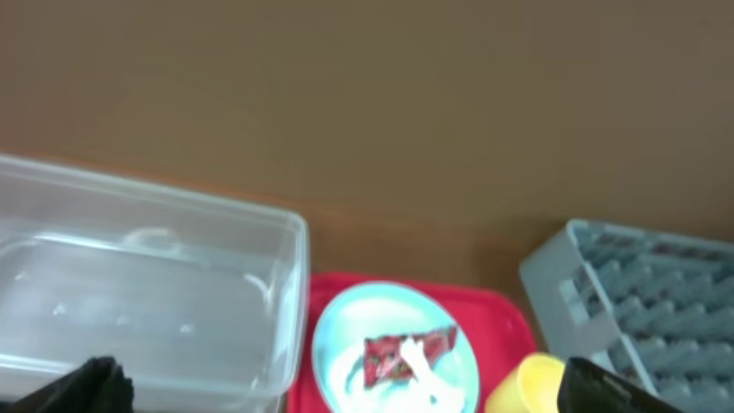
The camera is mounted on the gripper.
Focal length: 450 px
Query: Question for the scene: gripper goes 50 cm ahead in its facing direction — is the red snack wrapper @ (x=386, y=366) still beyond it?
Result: nope
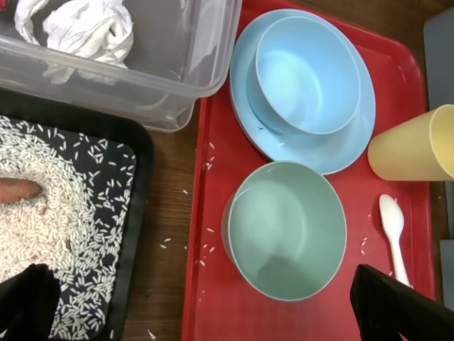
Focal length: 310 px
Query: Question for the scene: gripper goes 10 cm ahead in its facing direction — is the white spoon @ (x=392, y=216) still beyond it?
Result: yep
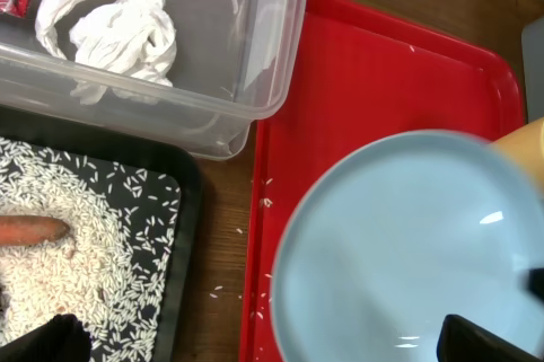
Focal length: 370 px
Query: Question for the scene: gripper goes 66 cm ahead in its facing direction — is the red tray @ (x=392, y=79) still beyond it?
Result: nope
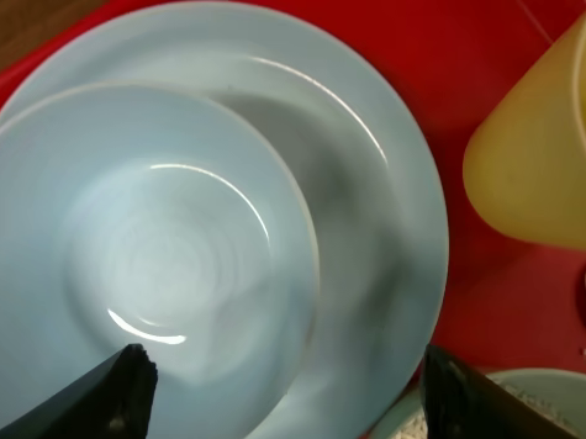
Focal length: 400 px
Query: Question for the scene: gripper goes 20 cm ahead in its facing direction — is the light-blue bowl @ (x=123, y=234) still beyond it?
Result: nope
